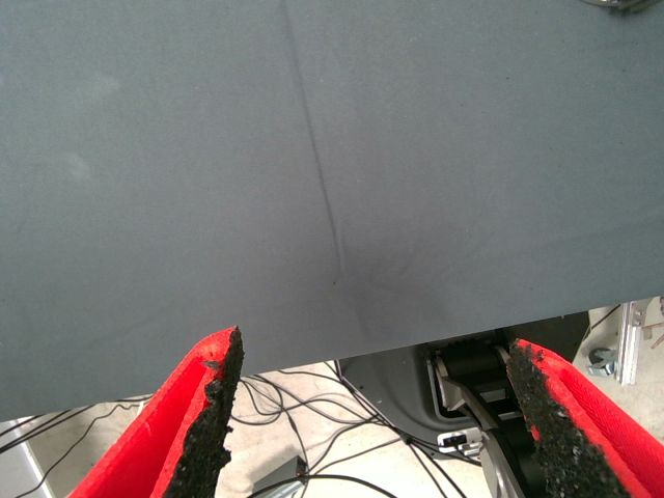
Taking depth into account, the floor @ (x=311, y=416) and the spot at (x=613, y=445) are fifty-five inches apart.
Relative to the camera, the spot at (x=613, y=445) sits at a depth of three inches.
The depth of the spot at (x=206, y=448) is three inches.
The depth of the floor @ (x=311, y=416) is fifty-four inches.
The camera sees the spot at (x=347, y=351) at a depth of thirteen inches.
